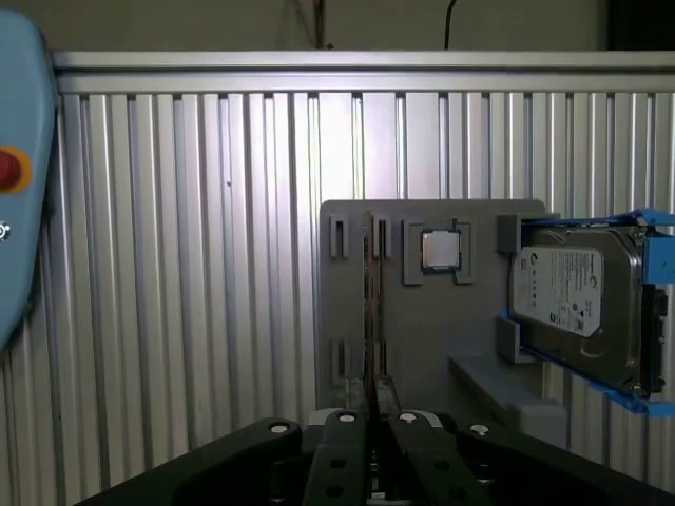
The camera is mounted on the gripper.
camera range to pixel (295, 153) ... 37.0 cm
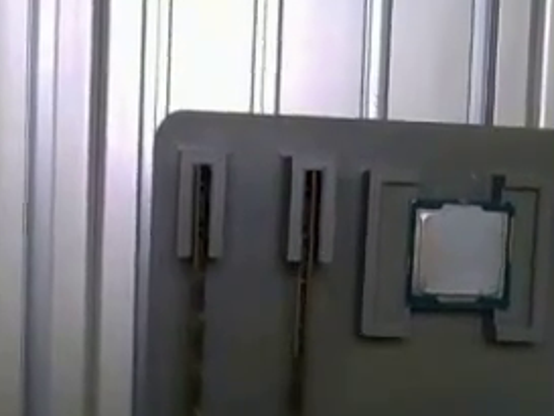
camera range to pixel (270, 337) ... 28.0 cm
